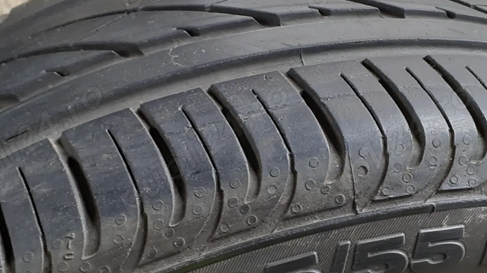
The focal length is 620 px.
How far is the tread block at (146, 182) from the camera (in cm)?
19.2
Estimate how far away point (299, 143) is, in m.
0.190
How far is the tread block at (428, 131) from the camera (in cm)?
20.6
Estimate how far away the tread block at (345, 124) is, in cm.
20.0
